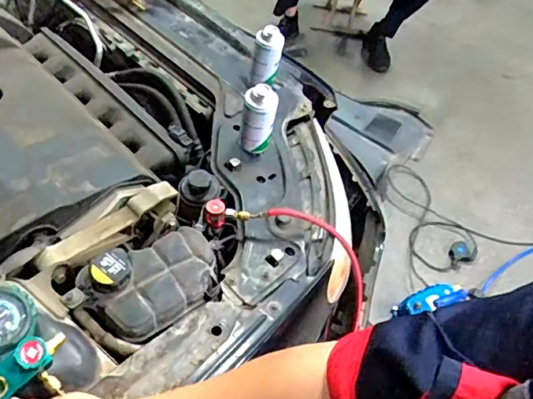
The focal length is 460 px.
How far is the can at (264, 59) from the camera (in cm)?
107.6
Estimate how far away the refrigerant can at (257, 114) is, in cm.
91.4
